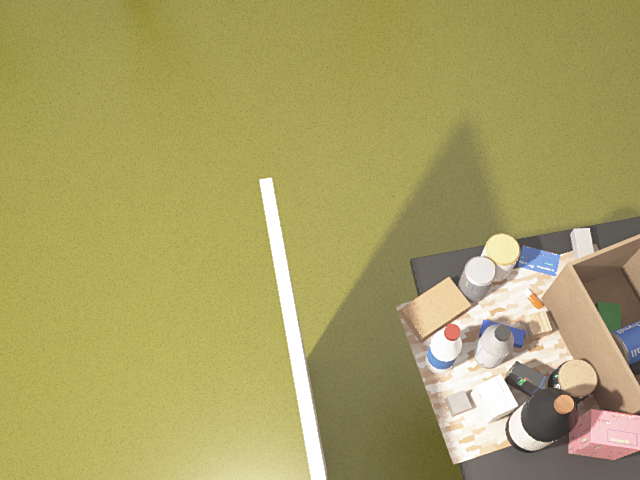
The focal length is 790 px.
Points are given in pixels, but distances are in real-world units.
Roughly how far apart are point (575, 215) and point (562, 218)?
48 mm

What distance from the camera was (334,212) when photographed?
109.99 inches

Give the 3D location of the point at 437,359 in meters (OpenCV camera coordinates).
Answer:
(0.237, 0.241, 1.587)

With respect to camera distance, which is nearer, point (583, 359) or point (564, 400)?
point (564, 400)

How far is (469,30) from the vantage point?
10.071 ft

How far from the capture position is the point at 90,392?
8.454 feet

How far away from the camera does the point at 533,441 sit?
1.495 metres

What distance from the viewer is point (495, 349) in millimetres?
1565

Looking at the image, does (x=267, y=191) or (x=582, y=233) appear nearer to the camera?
(x=267, y=191)

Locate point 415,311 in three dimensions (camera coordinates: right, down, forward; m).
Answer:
(0.206, 0.154, 1.694)

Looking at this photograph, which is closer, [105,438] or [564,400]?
[564,400]

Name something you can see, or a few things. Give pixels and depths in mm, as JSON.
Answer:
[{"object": "block", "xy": [536, 325], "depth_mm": 1674}]

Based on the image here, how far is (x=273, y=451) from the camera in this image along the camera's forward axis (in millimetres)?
2488

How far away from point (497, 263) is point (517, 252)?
5.0 cm

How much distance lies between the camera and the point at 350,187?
2.829 meters

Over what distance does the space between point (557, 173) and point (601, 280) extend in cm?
114.6

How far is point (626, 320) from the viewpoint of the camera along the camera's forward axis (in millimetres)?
1715

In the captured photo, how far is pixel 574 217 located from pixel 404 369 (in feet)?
2.676
